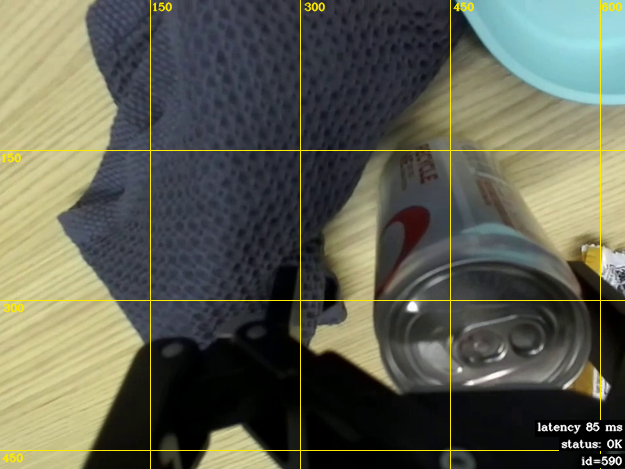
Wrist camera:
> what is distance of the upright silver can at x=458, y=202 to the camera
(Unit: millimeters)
about 140 millimetres
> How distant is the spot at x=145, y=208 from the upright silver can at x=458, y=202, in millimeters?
about 117 millimetres
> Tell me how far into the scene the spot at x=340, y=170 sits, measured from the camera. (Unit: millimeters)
about 173 millimetres
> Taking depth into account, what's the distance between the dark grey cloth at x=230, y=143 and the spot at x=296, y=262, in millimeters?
about 61 millimetres
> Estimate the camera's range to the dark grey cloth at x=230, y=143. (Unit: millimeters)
about 152 millimetres
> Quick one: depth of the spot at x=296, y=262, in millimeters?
about 194 millimetres
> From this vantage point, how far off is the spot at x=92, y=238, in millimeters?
about 213 millimetres
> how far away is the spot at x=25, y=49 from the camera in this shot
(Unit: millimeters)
about 208 millimetres
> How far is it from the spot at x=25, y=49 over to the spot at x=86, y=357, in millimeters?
about 171 millimetres
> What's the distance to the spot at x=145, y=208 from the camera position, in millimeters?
about 186 millimetres
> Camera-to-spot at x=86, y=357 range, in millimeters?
about 289 millimetres
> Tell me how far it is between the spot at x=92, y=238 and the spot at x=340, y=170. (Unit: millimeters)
about 116 millimetres
